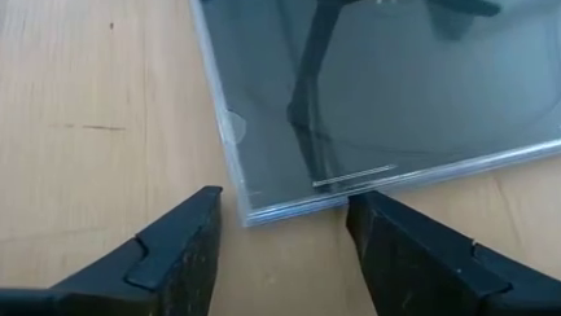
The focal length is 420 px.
### Distance of point (56, 20) from the lens?
A. 21.5 cm B. 12.1 cm
B

### Of point (166, 71) and point (406, 288), which lies nearer to the camera?
A. point (166, 71) B. point (406, 288)
B

### what depth is point (202, 302) at
A. 25.2 cm B. 8.5 cm C. 4.9 cm D. 14.6 cm
B

### is point (149, 110) more distant from the lens than point (388, 260)
A. No B. Yes
B

### Report the depth value at point (224, 290).
A. 15.0 cm B. 10.0 cm
B

### Taking depth into account, what's the distance between point (149, 110) and point (388, 260)?
A. 5.1 cm B. 7.2 cm C. 10.1 cm D. 3.6 cm
B

### What's the distance between point (202, 302) and point (224, 290) (cm)?
1.6 cm

### Say how far point (166, 71) is from point (56, 20).
A. 19.0 cm B. 11.3 cm C. 4.0 cm D. 6.8 cm
C

